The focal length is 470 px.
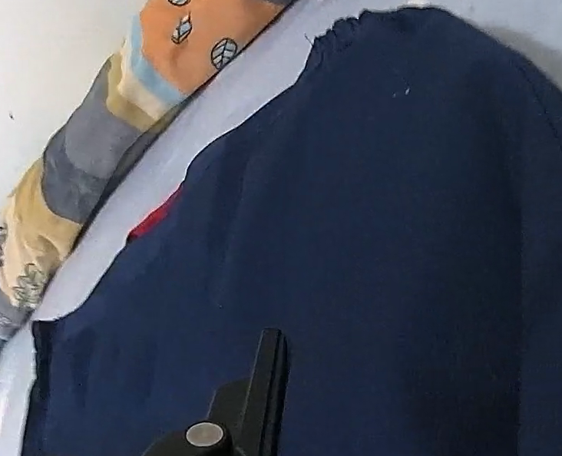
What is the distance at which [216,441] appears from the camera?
0.08m

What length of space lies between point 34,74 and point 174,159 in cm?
79.6

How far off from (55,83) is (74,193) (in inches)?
22.80

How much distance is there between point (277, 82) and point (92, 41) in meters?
0.85

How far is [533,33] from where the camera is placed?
19.7 centimetres

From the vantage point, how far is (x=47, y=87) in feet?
3.63

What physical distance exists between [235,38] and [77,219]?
403mm

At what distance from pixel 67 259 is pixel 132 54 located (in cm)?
40.3

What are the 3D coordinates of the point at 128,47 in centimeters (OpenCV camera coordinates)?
(-22.1, -25.5, 61.9)

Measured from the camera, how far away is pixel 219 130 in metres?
0.49

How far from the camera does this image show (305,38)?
1.430ft

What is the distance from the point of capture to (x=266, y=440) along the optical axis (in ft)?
0.27

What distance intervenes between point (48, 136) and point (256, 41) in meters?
0.89

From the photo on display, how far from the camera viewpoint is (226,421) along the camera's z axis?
87 mm

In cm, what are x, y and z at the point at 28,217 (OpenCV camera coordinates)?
(-45.1, -1.7, 75.7)

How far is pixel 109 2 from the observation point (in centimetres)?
99.3

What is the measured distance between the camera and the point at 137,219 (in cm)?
55.9

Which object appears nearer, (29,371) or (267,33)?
(267,33)

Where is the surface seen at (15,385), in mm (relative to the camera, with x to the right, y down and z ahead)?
(-485, 284, 729)
